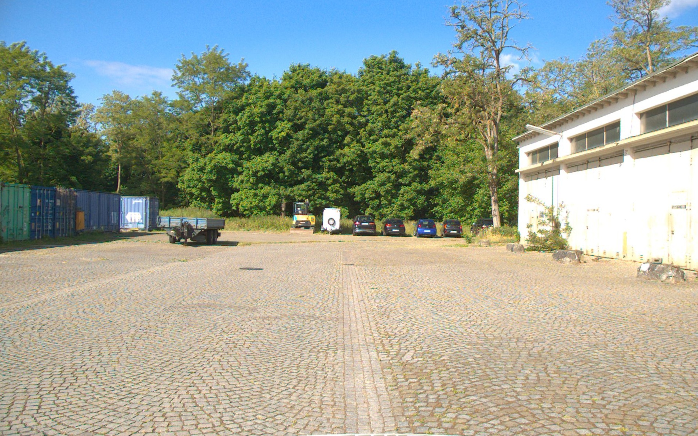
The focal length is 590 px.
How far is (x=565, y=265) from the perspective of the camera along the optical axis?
1922 cm

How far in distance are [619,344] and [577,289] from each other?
5750mm

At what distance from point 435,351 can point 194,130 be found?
6411cm

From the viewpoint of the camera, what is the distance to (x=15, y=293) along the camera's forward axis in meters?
11.7

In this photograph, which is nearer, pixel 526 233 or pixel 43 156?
pixel 526 233

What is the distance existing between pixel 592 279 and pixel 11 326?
12318 mm

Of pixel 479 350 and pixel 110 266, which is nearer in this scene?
pixel 479 350

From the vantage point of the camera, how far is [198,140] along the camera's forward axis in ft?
210

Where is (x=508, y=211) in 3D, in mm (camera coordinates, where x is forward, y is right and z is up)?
(57703, 15560, 647)

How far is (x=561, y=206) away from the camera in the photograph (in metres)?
25.3

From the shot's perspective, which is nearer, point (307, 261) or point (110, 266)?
point (110, 266)

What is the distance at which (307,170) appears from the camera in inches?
2489

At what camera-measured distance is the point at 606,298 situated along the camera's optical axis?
1102 centimetres

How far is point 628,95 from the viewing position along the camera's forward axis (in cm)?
2012

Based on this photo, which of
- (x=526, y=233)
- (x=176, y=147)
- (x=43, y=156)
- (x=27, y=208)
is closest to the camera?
(x=27, y=208)

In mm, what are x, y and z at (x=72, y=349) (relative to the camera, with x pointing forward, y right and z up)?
(6747, -3128, -1424)

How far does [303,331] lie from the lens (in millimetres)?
8144

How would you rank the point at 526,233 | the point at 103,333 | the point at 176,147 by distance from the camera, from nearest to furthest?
the point at 103,333, the point at 526,233, the point at 176,147

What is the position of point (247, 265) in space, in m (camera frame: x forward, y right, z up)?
(19.04, -3.25, -1.46)

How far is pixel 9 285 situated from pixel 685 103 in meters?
18.2

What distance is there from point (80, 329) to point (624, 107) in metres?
19.0

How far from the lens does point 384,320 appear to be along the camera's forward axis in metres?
9.02

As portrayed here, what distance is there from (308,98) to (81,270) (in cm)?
4727
